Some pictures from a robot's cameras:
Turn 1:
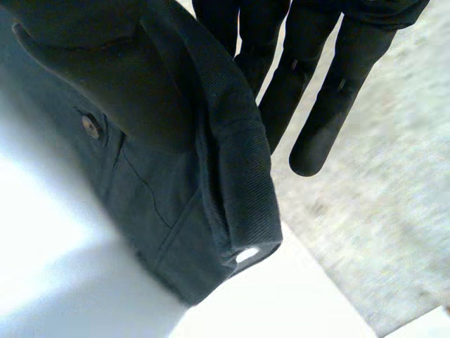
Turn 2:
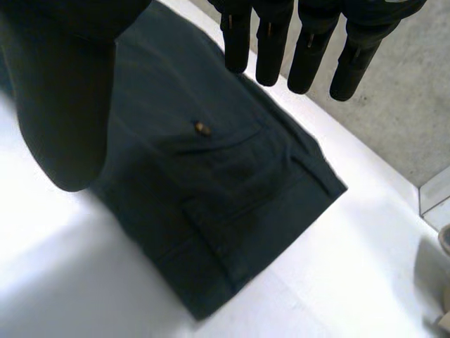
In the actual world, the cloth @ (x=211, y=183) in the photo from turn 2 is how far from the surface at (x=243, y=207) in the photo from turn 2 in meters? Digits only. 0.029
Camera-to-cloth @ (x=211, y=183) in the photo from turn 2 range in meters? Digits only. 0.203
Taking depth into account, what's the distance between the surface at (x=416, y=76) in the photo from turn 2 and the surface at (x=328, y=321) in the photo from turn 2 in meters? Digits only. 0.568
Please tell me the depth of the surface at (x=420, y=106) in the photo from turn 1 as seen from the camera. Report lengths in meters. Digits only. 0.444
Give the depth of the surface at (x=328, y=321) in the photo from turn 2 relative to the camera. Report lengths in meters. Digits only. 0.207
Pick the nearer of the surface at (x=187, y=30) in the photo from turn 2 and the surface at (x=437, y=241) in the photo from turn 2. surface at (x=187, y=30) in the photo from turn 2
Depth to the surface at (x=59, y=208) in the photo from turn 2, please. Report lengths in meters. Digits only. 0.158
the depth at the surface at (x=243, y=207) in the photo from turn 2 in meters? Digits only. 0.200
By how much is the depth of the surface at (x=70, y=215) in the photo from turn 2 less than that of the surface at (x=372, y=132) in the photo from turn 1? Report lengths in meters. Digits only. 0.316
